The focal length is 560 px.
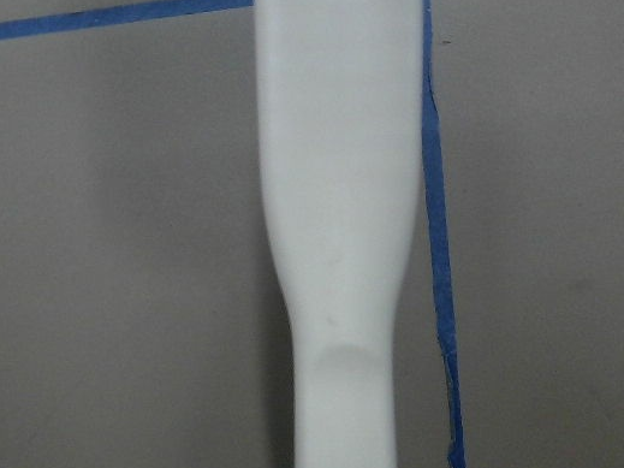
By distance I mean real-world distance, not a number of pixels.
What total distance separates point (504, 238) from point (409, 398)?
0.331ft

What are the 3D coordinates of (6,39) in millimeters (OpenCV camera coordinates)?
(-176, -112, 312)

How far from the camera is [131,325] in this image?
12.44 inches

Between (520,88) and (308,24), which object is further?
(520,88)

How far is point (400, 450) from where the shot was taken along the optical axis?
309 millimetres

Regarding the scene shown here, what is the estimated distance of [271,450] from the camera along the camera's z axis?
314 mm

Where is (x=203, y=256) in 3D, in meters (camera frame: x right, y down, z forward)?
(-0.061, 0.013, 0.312)

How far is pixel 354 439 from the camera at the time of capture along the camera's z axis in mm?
112

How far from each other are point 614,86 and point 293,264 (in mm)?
256

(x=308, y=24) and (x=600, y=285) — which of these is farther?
(x=600, y=285)

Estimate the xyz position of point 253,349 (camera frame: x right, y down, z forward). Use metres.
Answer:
(-0.033, 0.065, 0.312)

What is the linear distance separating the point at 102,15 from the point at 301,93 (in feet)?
0.81

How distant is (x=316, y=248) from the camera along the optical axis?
0.11 m

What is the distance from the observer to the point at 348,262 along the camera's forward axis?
0.365 ft

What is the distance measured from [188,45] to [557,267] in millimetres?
234

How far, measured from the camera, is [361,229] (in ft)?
0.36

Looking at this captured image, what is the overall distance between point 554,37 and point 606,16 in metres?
0.03

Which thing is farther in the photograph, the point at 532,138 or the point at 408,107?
the point at 532,138

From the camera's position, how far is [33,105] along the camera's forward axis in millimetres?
313

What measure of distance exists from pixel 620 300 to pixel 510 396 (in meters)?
0.08

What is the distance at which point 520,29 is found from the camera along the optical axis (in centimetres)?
29.7
